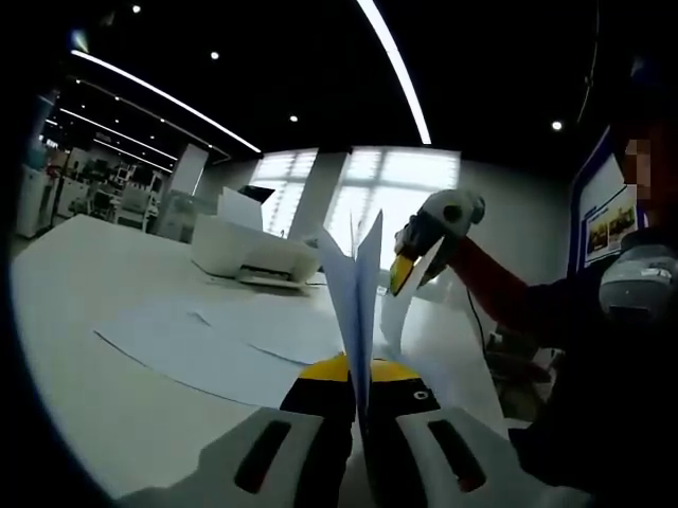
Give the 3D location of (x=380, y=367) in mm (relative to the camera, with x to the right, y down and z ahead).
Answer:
(13, 53, 94)

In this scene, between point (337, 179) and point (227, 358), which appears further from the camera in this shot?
point (337, 179)

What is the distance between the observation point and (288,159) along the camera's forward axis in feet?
12.99

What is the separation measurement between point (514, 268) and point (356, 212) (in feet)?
7.30

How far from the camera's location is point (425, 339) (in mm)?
528

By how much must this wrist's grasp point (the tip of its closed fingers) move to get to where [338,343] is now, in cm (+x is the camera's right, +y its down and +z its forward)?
(-2.3, 10.0, 22.8)

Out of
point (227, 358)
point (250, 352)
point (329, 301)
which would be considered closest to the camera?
point (227, 358)

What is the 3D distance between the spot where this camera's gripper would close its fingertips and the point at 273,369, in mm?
138

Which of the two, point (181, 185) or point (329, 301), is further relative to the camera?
point (181, 185)

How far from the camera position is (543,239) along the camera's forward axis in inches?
77.14

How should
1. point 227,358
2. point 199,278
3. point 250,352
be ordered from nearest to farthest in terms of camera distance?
point 227,358 → point 250,352 → point 199,278

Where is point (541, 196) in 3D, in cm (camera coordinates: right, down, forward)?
(241.4, -73.4, 202.9)

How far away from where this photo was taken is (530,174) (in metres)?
2.13

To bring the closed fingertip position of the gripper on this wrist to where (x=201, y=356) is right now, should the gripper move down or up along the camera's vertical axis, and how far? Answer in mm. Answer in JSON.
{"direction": "down", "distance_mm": 53}

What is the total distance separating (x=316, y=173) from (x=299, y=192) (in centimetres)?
43.5

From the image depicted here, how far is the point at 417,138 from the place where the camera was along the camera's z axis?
2893 mm

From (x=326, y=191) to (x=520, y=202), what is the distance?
110.02 inches

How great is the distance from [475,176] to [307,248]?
2.70 m

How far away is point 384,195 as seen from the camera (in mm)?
3010

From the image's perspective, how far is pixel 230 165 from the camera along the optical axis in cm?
489.6

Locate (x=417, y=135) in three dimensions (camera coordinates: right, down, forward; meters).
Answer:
(0.956, -1.751, 2.900)

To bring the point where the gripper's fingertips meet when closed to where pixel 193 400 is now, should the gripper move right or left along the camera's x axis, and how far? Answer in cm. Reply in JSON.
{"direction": "left", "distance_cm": 11.7}

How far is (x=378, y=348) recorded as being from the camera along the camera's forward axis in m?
0.37

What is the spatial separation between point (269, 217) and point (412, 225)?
12.784ft

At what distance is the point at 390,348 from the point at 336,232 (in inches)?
112.82

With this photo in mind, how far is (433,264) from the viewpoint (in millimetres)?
283

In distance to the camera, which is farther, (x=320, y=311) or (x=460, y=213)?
(x=320, y=311)
